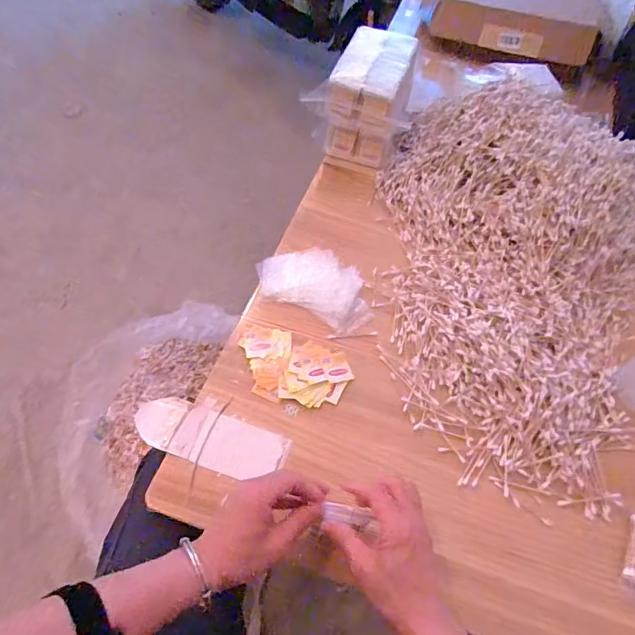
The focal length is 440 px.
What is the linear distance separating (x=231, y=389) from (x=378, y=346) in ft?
0.675

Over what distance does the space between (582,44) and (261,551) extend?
118.6cm

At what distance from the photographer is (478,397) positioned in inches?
21.96

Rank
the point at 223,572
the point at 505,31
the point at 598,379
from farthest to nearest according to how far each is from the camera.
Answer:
the point at 505,31, the point at 598,379, the point at 223,572

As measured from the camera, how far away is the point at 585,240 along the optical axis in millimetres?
639

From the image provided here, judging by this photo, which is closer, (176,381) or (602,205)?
(602,205)

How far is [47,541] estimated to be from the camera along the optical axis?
91.3cm

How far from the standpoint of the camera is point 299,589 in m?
0.366

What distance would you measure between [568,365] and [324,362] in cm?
31.4

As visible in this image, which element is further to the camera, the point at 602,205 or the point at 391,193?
the point at 391,193

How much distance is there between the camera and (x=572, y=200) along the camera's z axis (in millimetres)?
644

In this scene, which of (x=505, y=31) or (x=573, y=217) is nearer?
(x=573, y=217)

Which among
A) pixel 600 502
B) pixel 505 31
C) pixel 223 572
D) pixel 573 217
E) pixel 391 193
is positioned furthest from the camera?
pixel 505 31

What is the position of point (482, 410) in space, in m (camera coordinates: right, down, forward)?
(0.205, 0.116, 0.553)

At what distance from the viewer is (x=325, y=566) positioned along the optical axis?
376 mm

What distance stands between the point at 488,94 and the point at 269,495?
2.442 ft

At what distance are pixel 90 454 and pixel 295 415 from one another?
0.623 meters

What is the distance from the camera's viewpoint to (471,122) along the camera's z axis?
771mm

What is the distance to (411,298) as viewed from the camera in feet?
2.100

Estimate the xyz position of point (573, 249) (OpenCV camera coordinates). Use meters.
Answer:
(0.371, -0.098, 0.643)

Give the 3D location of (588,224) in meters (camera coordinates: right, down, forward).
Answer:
(0.387, -0.133, 0.636)

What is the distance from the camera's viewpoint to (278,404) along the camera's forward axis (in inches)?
21.99

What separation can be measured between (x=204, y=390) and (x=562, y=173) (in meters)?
0.604
